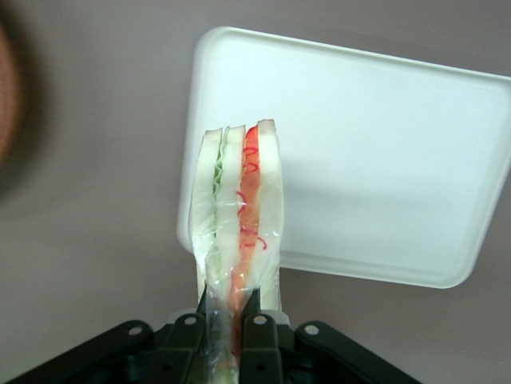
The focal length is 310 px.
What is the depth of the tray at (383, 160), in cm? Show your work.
True size ≈ 27.3 cm
Edge pixels: (326, 273), (362, 51)
Size in pixels = √((362 - 326)² + (273 - 51)²) = 225 px
Distance from the camera = focal length × true size / size in pixels = 310 × 27.3 / 225 = 37.6 cm
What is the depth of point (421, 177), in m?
0.38
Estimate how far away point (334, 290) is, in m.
0.42
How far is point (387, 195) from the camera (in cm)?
38.5
